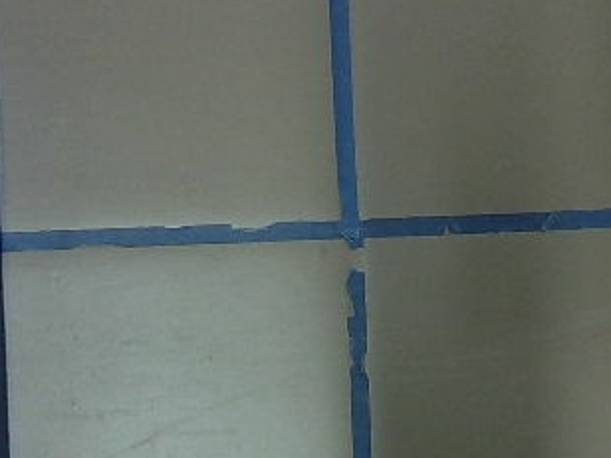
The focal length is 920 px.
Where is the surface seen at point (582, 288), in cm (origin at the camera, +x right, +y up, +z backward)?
(14.9, -3.2, -48.5)

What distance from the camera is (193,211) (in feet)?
1.617

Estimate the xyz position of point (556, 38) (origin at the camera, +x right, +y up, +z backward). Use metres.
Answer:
(0.132, 0.100, -0.488)

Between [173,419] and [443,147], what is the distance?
0.204 meters

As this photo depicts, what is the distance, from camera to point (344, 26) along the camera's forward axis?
1.614ft

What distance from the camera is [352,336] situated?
0.489 m

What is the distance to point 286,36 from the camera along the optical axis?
49.3 centimetres

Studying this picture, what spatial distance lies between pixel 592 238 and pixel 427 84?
0.395 feet

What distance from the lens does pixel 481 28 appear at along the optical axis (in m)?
0.489

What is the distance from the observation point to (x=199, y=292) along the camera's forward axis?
0.492 m

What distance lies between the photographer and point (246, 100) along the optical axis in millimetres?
493

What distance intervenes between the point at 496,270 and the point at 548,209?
0.140 ft

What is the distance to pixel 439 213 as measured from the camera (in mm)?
489

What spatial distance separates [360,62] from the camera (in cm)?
49.1

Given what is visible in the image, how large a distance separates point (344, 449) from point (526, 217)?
0.521ft

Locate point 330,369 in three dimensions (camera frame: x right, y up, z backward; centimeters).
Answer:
(1.3, -7.5, -48.9)

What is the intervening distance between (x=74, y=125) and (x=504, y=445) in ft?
0.930

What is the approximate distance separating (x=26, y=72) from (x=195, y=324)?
6.11 inches
